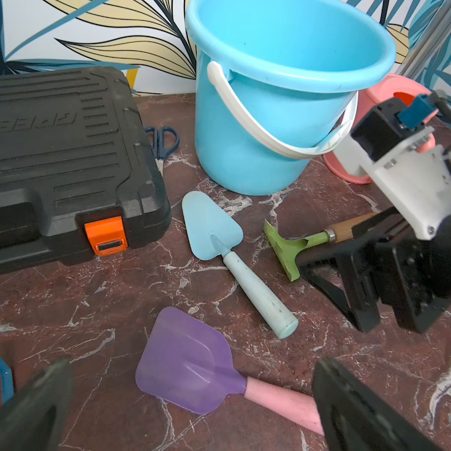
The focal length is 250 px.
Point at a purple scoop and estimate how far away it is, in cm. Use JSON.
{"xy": [186, 371], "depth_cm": 24.3}
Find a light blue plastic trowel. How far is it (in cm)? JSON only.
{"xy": [214, 229], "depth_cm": 33.5}
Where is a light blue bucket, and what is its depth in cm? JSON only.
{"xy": [289, 57], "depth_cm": 36.1}
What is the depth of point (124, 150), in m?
0.293
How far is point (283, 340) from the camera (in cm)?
27.4
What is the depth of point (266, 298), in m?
0.262
